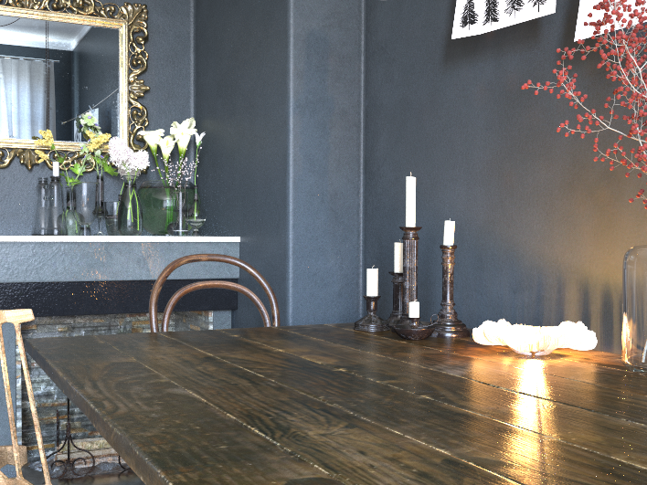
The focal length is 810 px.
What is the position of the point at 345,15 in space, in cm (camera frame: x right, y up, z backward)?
(8, 83, -297)

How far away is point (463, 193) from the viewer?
245 centimetres

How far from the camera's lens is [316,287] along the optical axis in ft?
9.60

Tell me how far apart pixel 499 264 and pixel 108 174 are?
6.73 feet

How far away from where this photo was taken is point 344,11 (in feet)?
9.73

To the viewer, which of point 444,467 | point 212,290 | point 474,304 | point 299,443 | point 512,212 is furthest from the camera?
point 212,290

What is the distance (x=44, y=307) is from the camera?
300 cm

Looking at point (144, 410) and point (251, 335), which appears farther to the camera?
point (251, 335)

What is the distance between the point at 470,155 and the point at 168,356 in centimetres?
118

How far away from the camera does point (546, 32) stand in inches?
84.2

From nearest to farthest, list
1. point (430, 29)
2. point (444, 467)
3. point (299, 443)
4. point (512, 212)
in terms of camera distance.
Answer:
point (444, 467) → point (299, 443) → point (512, 212) → point (430, 29)

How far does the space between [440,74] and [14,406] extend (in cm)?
194

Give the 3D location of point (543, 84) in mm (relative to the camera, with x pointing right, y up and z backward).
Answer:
(577, 414, -2146)

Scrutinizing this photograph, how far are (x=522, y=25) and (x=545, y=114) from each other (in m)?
0.27

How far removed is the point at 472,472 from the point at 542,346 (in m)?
0.80

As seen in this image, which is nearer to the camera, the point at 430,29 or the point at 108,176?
the point at 430,29

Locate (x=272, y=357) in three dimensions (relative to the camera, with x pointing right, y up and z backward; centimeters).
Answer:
(-10, -24, -166)

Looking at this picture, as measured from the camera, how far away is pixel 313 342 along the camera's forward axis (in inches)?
74.4

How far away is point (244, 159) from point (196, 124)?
0.67 m

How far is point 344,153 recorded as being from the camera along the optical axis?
297 centimetres

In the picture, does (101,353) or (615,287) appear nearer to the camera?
(101,353)

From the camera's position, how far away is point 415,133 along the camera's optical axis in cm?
269

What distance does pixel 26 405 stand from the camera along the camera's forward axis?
348 centimetres
